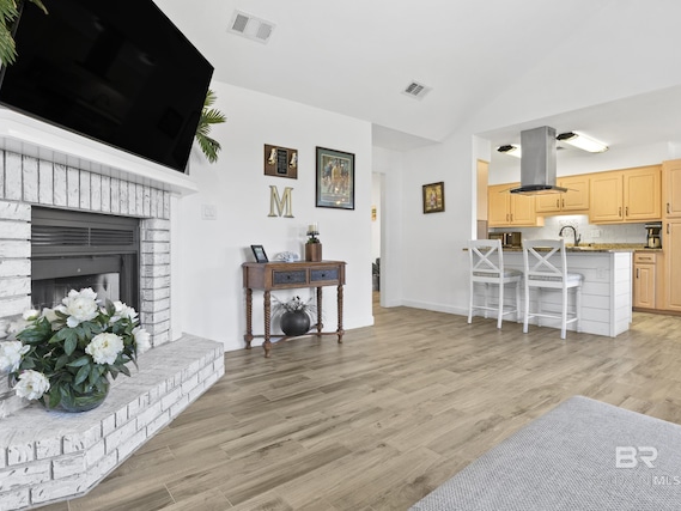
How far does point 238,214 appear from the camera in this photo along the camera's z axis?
3.54 meters

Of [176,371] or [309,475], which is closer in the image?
[309,475]

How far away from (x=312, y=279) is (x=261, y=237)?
2.11 ft

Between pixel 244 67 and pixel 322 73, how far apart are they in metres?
0.76

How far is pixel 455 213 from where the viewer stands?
5.38 meters

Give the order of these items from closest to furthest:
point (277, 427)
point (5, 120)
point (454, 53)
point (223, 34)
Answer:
point (5, 120), point (277, 427), point (223, 34), point (454, 53)

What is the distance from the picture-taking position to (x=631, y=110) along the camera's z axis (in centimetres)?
437

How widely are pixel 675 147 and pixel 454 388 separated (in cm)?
573

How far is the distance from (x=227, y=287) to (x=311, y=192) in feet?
4.26

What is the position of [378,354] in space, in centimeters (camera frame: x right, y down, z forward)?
(32, 83, 332)

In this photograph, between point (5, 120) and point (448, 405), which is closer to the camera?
point (5, 120)

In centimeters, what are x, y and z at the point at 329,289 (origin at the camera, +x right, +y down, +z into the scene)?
(-12, 35, 418)

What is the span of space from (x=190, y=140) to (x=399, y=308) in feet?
13.0

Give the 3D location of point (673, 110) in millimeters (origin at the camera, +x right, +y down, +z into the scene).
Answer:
(3635, -1586, 4411)

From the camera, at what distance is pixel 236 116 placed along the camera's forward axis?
3.51 m

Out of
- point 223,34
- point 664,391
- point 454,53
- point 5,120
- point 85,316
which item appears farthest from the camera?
point 454,53

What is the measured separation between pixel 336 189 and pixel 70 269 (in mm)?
2702

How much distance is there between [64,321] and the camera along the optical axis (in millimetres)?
1630

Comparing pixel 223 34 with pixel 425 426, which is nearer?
pixel 425 426

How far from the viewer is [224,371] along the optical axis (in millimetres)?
2801

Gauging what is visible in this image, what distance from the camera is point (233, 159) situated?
3.50 metres

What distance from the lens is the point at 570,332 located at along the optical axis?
428cm

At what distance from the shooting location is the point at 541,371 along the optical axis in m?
2.91
